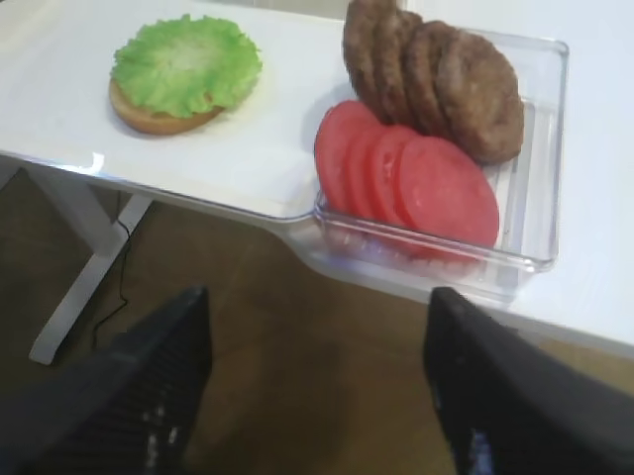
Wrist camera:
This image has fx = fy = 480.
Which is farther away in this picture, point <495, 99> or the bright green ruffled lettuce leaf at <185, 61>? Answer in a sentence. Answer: Depth comparison of point <495, 99> and the bright green ruffled lettuce leaf at <185, 61>: the farther is the bright green ruffled lettuce leaf at <185, 61>.
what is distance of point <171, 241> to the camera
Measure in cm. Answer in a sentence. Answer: The range from the camera to point <171, 241> is 136.1 cm.
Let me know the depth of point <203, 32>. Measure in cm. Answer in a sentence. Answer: The distance from the camera to point <203, 32> is 41.5 cm.
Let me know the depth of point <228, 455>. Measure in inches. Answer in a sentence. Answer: Point <228, 455> is at a depth of 41.1 in.
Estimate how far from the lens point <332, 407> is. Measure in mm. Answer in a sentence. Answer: Along the camera's viewing axis, point <332, 407> is 1095 mm out.
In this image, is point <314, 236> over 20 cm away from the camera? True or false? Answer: true
